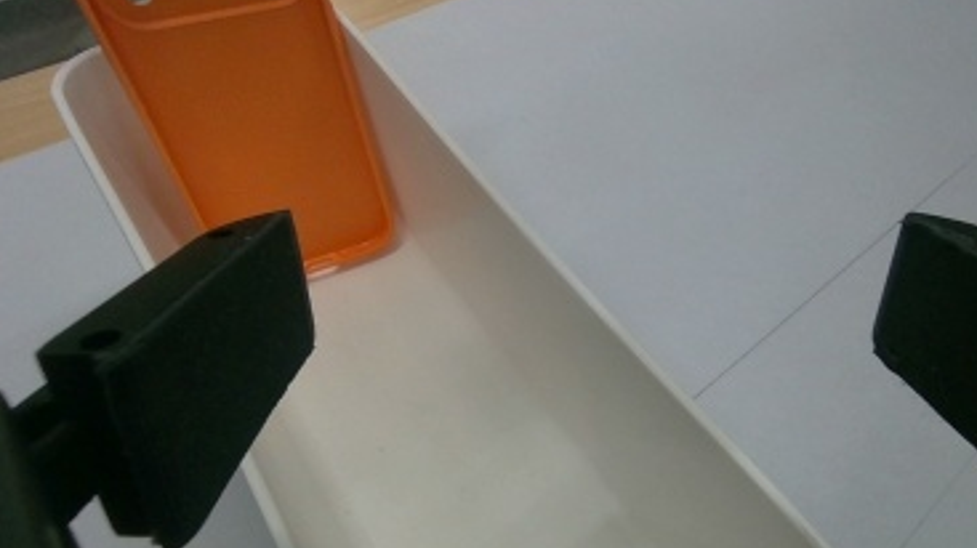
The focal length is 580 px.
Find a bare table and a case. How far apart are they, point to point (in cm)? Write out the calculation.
Bare table: pixel (736, 150), depth ≈ 33.2 cm
Case: pixel (243, 94), depth ≈ 21.8 cm
Difference across the image ≈ 22.2 cm
Depth difference = 33.2 − 21.8 = 11.4 cm
Distance = √(difference across the image² + depth difference²) = √(22.2² + 11.4²) = 25.0 cm
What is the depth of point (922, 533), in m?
0.22
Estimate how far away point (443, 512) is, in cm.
21.3
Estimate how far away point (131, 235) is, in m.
0.16
